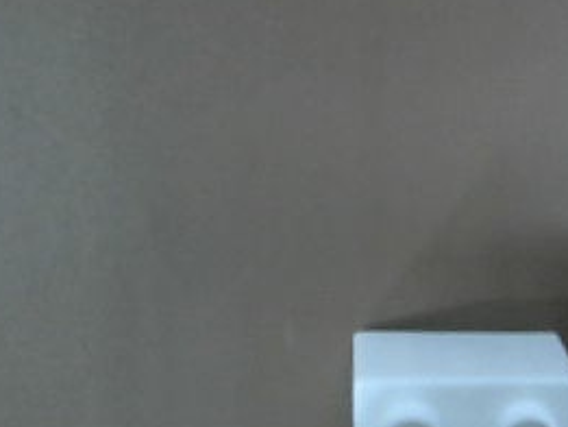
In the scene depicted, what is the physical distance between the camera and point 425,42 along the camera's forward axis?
162mm

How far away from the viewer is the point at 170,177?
0.567 ft

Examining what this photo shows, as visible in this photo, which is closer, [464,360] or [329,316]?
[464,360]

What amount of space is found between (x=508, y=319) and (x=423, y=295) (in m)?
0.01

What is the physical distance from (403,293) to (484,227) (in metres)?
0.02

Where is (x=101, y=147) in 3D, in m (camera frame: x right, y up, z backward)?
(-0.030, 0.011, -0.173)

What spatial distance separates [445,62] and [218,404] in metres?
0.07

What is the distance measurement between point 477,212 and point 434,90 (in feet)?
0.07

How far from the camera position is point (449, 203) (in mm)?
168

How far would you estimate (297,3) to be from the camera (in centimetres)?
16.3

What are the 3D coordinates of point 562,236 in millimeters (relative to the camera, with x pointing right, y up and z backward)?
(47, -4, -167)

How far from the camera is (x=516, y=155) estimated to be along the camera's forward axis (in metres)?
0.17

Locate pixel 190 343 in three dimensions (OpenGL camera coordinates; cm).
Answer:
(-1.6, -2.2, -18.0)

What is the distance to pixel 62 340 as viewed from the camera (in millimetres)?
182

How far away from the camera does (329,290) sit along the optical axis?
0.17 metres

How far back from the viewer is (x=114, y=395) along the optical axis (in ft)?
0.60

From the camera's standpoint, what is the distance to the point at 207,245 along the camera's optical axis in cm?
17.5

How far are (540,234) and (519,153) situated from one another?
0.01 m

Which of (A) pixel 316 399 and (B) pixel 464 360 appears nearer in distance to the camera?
(B) pixel 464 360

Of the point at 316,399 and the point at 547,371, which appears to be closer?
the point at 547,371

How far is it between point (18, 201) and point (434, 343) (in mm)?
74
